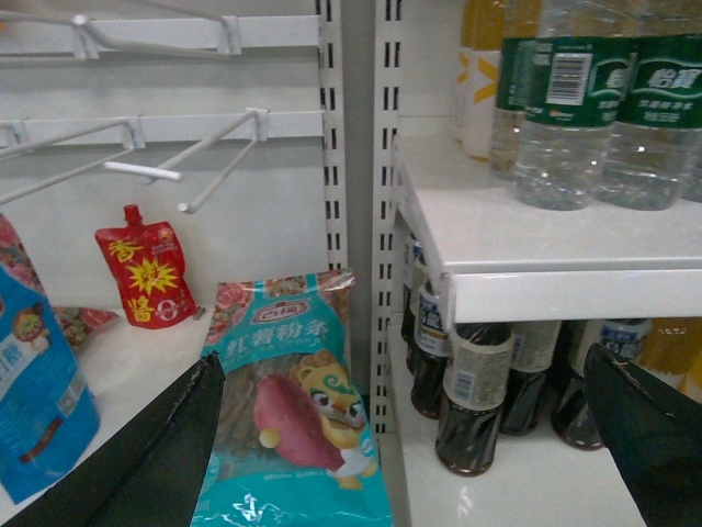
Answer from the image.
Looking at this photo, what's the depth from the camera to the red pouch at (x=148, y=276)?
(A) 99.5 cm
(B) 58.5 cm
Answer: (B)
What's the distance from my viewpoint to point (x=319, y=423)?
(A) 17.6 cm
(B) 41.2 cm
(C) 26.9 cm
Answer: (B)
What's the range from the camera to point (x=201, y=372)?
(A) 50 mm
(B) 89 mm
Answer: (B)
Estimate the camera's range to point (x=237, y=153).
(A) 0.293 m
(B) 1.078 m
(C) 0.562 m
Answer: (C)
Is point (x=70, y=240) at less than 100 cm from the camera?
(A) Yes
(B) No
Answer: (A)
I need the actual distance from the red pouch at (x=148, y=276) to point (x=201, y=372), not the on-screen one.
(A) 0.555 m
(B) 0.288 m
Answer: (A)
